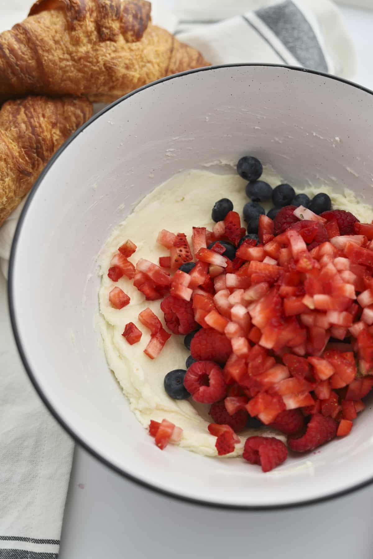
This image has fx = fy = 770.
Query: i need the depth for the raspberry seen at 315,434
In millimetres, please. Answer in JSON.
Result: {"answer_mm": 343}
